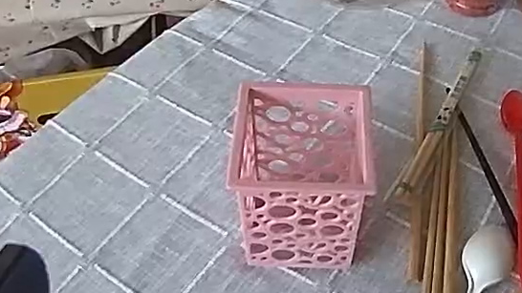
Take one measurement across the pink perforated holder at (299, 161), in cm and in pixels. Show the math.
True span: about 11.4 cm
Opposite edges: (297, 266), (305, 84)
Apparent span = sqrt((305 - 297)^2 + (266 - 84)^2) = 182 px
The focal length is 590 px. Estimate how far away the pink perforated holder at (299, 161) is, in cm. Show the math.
Distance from the camera = focal length * true span / apparent span = 590 * 11.4 / 182 = 37.0 cm
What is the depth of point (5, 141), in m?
0.715
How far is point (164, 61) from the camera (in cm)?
50.7
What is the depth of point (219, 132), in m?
0.451
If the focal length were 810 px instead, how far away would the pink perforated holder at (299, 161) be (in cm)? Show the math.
Distance from the camera = focal length * true span / apparent span = 810 * 11.4 / 182 = 50.7 cm
